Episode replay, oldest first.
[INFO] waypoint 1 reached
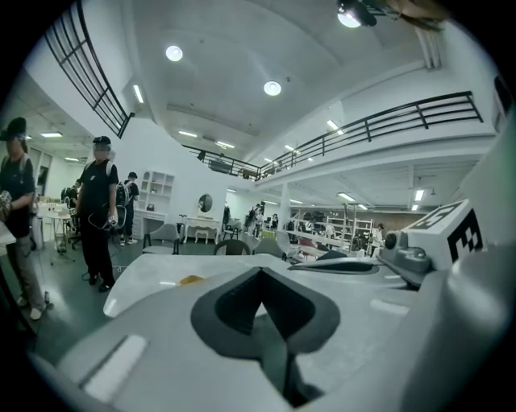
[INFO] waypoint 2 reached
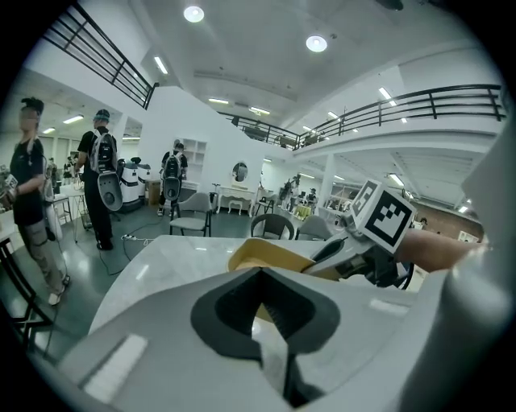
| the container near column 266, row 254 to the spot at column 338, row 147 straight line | 3.7m |
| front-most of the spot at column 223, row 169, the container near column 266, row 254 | The container near column 266, row 254 |
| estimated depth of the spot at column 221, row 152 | 3.1m |
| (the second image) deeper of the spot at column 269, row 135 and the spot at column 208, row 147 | The spot at column 269, row 135 |
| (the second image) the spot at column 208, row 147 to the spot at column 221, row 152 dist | 0.4m |
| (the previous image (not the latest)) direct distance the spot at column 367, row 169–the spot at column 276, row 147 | 5.3m |
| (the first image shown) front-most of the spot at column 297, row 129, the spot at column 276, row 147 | The spot at column 297, row 129 |
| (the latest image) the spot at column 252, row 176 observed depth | 3.6m |
